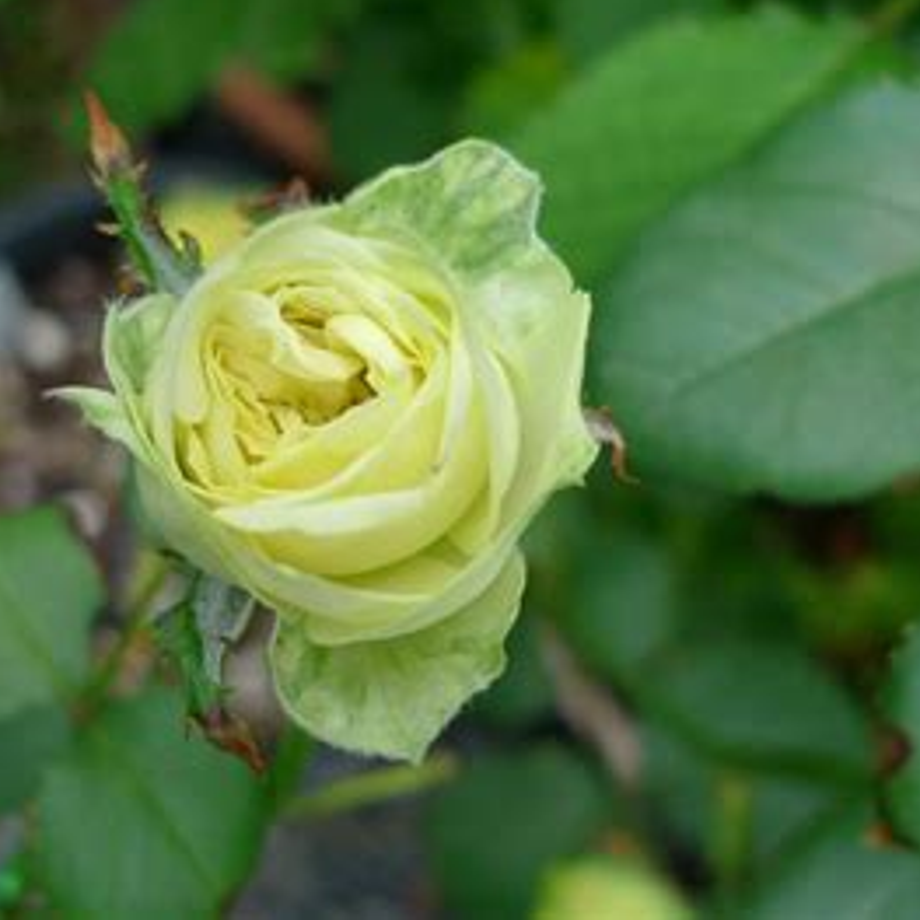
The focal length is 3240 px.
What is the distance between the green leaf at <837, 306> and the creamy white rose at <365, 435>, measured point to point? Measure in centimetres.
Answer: 8.7cm.
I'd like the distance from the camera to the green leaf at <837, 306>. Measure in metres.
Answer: 0.421m.
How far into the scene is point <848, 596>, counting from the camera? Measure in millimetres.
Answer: 627mm.
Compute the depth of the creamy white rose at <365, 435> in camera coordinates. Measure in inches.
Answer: 14.1in.
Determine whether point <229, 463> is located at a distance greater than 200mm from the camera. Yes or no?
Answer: Yes.
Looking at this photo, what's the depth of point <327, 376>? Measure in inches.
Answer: 14.3in.
